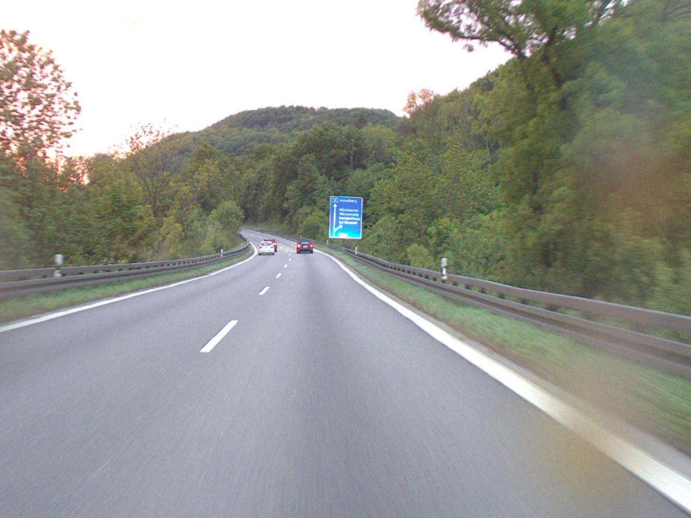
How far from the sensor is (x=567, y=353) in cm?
1179

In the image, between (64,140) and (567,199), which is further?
(64,140)

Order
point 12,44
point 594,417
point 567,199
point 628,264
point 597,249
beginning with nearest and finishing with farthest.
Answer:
point 594,417 < point 628,264 < point 597,249 < point 567,199 < point 12,44

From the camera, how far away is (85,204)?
48.3 meters

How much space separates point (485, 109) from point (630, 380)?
36398 millimetres

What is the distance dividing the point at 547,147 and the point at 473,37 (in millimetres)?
7559

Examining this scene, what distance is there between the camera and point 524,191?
40053mm

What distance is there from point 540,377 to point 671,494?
5434mm

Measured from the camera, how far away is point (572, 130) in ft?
111

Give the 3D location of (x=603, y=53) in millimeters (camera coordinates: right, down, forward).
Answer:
(8729, -6610, 32018)

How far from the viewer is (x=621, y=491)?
20.2 feet

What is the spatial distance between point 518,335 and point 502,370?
2.33 metres

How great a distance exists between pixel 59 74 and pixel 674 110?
2969 cm

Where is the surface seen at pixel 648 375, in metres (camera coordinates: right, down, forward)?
(2.92, 1.07, 9.18)

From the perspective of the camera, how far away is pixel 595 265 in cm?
3075

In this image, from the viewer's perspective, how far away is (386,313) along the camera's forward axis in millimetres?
22227

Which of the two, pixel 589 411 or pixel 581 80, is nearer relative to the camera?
pixel 589 411

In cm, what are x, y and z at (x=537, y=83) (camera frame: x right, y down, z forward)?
(724, -630, 3561)

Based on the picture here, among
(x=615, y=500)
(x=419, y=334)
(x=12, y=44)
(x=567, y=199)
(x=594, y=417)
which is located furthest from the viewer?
(x=12, y=44)

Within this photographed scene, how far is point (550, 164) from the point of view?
1449 inches

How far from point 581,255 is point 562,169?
279 cm

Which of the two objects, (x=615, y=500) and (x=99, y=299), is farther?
(x=99, y=299)

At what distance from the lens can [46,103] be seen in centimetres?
4479
